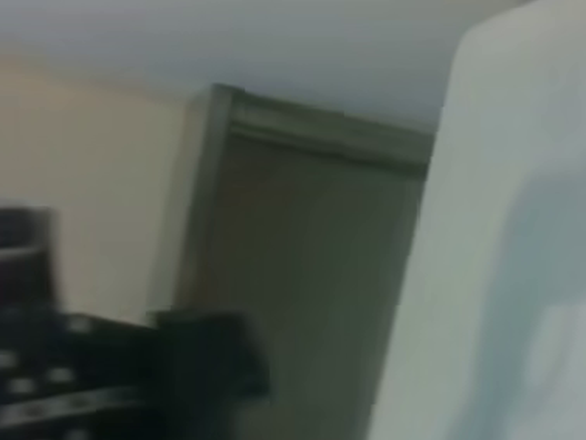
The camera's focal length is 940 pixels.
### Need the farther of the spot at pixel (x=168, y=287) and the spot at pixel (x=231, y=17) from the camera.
the spot at pixel (x=168, y=287)

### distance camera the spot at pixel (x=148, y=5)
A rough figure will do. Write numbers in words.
seventy-three centimetres

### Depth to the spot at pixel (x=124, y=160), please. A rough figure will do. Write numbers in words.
one hundred three centimetres

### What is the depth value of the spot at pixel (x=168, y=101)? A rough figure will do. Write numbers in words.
one hundred four centimetres

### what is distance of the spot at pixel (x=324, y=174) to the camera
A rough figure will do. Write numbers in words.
one hundred ten centimetres

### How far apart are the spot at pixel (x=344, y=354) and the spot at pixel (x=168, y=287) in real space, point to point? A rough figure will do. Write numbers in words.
twenty-four centimetres

